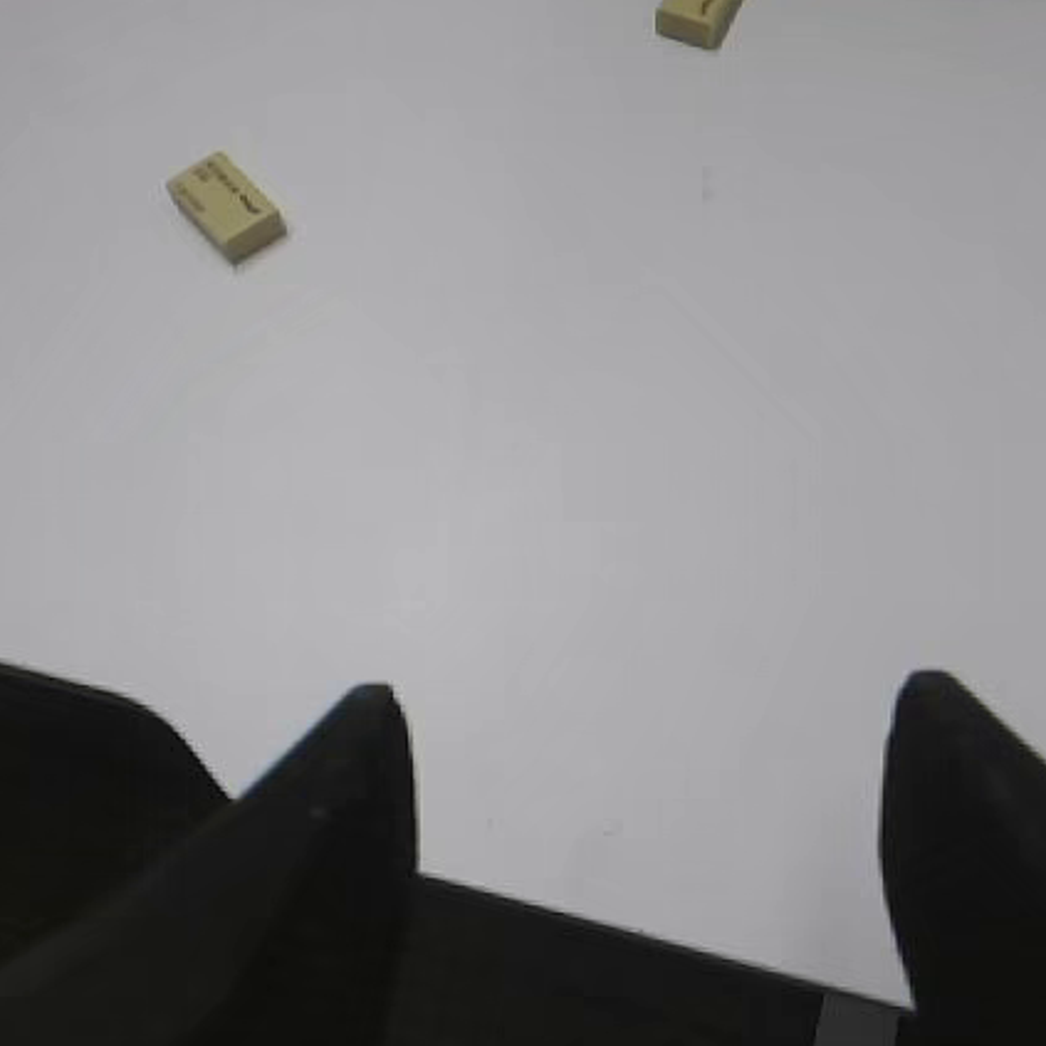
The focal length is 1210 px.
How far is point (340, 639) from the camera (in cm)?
33.1
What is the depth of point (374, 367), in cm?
36.8
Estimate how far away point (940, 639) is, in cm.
33.6
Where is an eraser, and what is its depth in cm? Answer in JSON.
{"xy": [236, 216], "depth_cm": 37.7}
